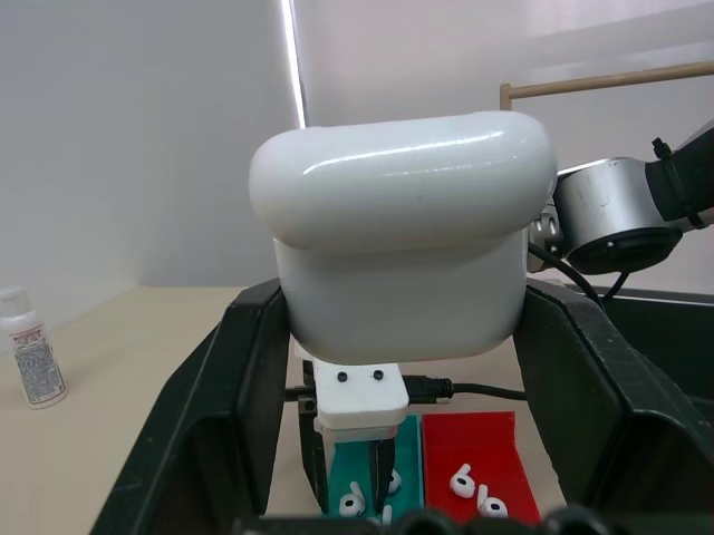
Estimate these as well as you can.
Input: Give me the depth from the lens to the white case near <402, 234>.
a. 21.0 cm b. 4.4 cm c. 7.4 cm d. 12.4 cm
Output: c. 7.4 cm
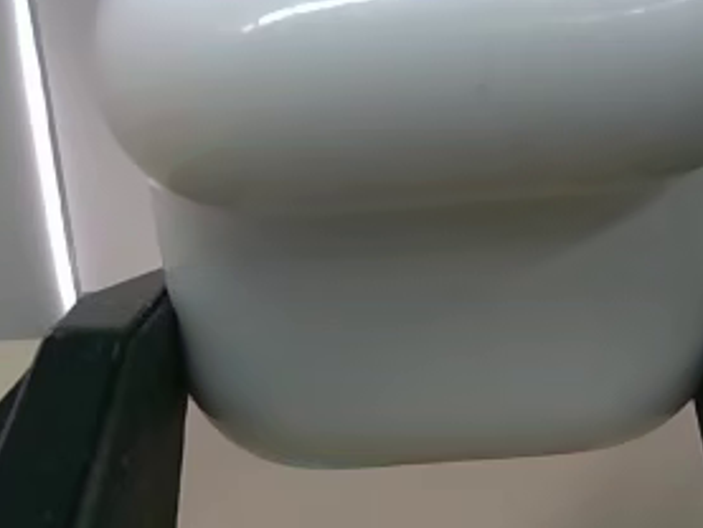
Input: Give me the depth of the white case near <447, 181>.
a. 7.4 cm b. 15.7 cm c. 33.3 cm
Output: a. 7.4 cm
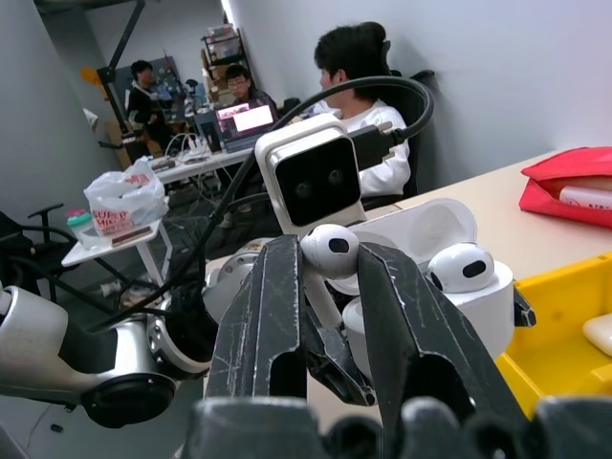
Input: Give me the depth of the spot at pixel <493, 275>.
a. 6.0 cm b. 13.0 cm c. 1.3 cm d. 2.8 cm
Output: b. 13.0 cm
